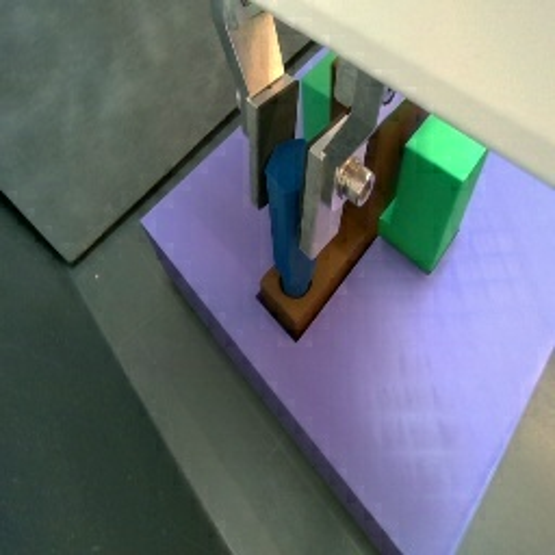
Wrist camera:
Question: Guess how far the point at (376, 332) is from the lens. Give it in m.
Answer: About 0.183 m

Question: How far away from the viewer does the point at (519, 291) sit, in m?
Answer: About 0.182 m

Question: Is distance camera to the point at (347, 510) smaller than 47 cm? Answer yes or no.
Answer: Yes

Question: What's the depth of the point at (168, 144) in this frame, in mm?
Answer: About 329 mm

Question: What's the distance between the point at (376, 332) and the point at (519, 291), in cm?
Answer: About 8.0 cm

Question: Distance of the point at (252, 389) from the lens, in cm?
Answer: About 23.3 cm

